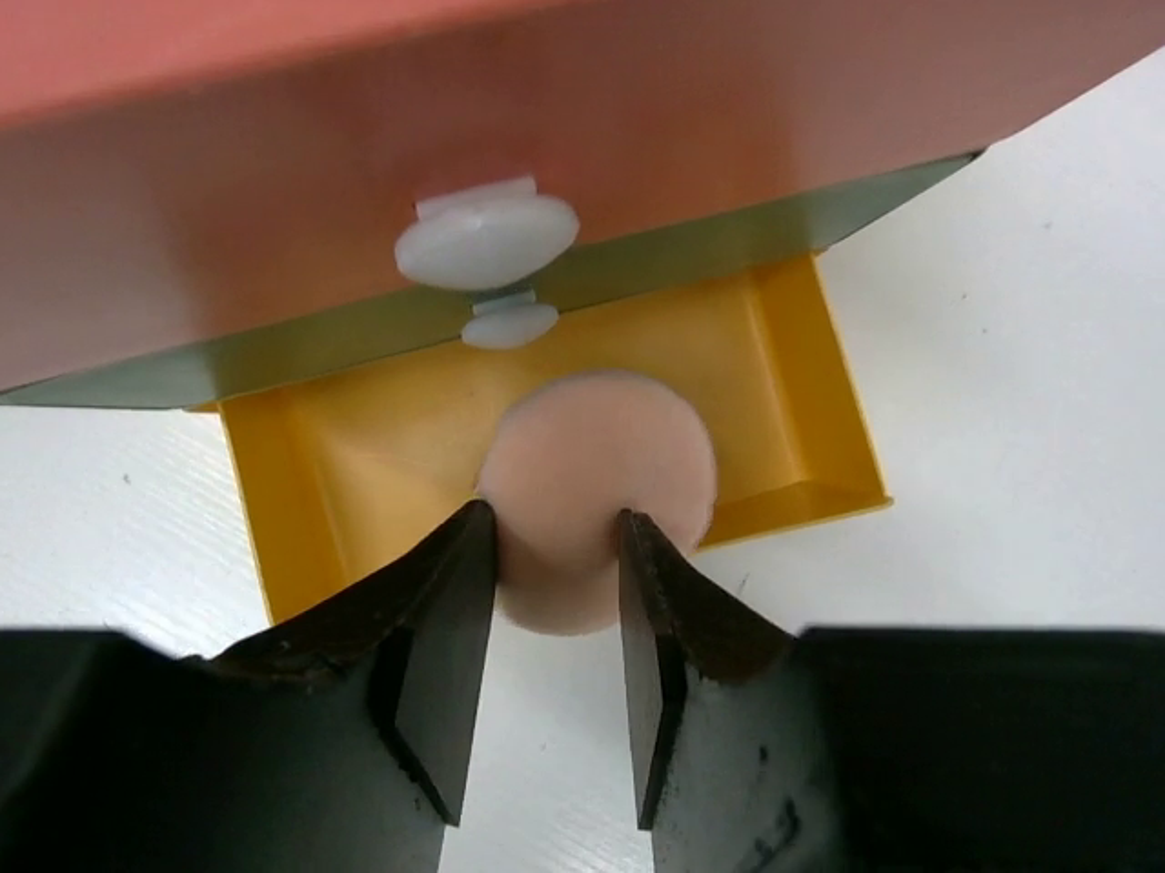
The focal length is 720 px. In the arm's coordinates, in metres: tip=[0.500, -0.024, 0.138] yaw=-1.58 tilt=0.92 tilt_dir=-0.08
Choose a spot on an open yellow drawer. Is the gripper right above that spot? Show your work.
Open yellow drawer: at (803, 382)
Where the gripper would land: (553, 522)
Offset right in the picture ≈ 0.092 m
Offset up in the picture ≈ 0.042 m
Picture right, in the arm's axes = (cos(yaw), sin(yaw)) = (cos(-1.58), sin(-1.58)) = (-0.009, -1.000)
Picture up, in the arm's axes = (-sin(yaw), cos(yaw)) = (1.000, -0.009)
Move = offset right · picture right + offset up · picture up = 0.092 · (-0.009, -1.000) + 0.042 · (1.000, -0.009) = (0.041, -0.092) m
New position = tip + move = (0.500, -0.024) + (0.041, -0.092) = (0.541, -0.116) m
Length of the move = √(0.041² + (-0.092)²) = 0.101 m
Lined up (within 0.02 m)? 0.101 ≥ 0.02, so no
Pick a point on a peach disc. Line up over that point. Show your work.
Peach disc: at (592, 477)
Where the gripper would land: (553, 522)
Offset right in the picture ≈ 0.009 m
Offset up in the picture ≈ 0.010 m
Picture right, in the arm's axes = (cos(yaw), sin(yaw)) = (cos(-1.58), sin(-1.58)) = (-0.009, -1.000)
Picture up, in the arm's axes = (-sin(yaw), cos(yaw)) = (1.000, -0.009)
Move = offset right · picture right + offset up · picture up = 0.009 · (-0.009, -1.000) + 0.010 · (1.000, -0.009) = (0.010, -0.009) m
New position = tip + move = (0.500, -0.024) + (0.010, -0.009) = (0.510, -0.033) m
Length of the move = √(0.010² + (-0.009)²) = 0.013 m
Already lined up (within 0.02 m)? 0.013 < 0.02, so yes
